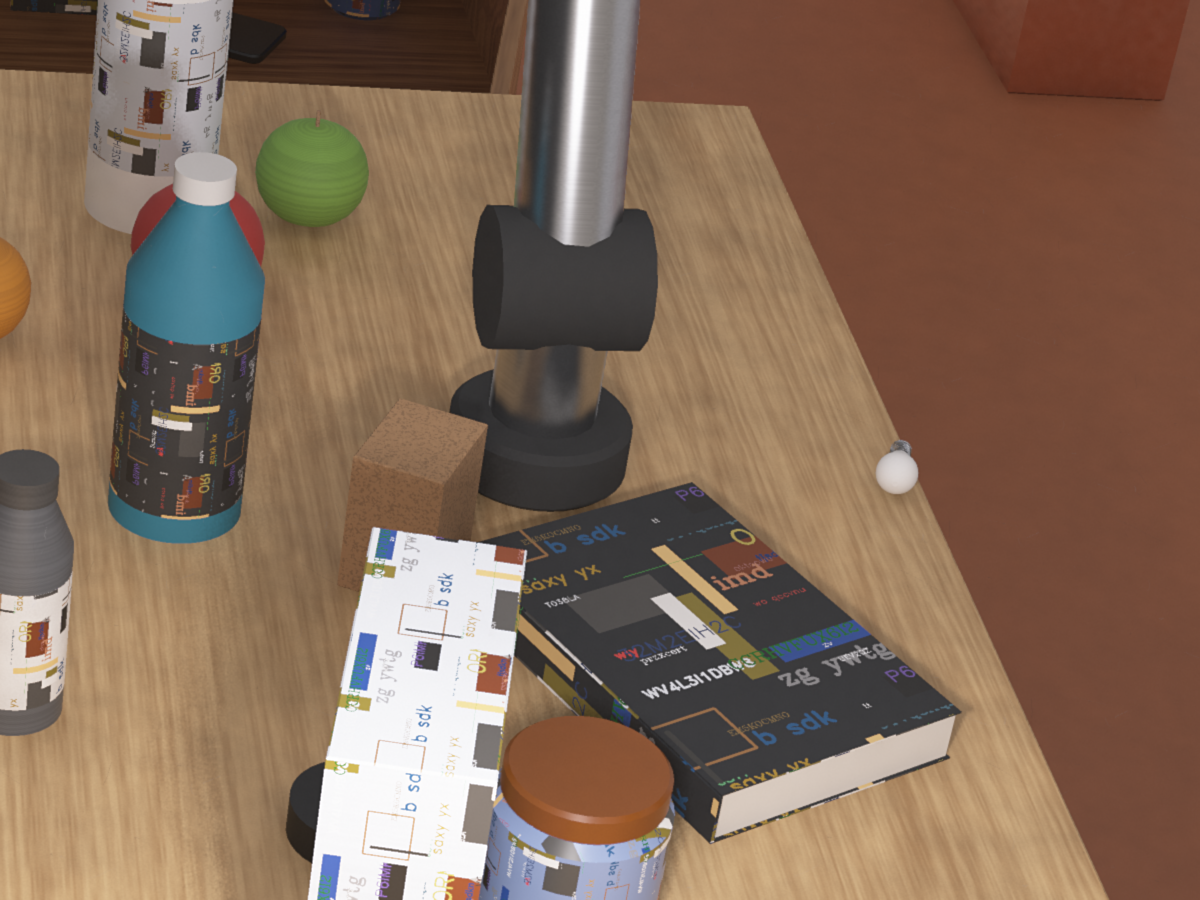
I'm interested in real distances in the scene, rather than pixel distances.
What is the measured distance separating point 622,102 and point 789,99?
258.1cm

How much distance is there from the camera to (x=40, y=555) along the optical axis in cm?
151.3

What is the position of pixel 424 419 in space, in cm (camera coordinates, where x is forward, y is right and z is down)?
(169.5, -8.8, -1.5)

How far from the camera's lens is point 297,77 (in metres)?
2.785

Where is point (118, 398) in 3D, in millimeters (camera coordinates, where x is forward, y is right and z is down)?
(1690, -241, -26)

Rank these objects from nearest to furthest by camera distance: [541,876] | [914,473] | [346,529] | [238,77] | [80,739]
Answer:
1. [541,876]
2. [80,739]
3. [346,529]
4. [914,473]
5. [238,77]

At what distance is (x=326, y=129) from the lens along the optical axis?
1.982 m

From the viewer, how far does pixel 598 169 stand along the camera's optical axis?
5.639 feet

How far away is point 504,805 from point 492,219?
41.7 cm

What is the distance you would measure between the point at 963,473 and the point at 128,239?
5.720 feet

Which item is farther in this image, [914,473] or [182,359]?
[914,473]

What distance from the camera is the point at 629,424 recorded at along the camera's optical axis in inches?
71.13

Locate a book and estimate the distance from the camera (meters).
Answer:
(718, 660), 1.642 meters

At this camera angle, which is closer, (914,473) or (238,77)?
(914,473)

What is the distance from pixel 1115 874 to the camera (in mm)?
3028

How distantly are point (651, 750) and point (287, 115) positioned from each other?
0.794m

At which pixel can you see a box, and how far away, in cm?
(412,481), 165.4 cm

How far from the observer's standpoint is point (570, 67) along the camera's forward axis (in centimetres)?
170.2

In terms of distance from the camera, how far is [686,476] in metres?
1.833
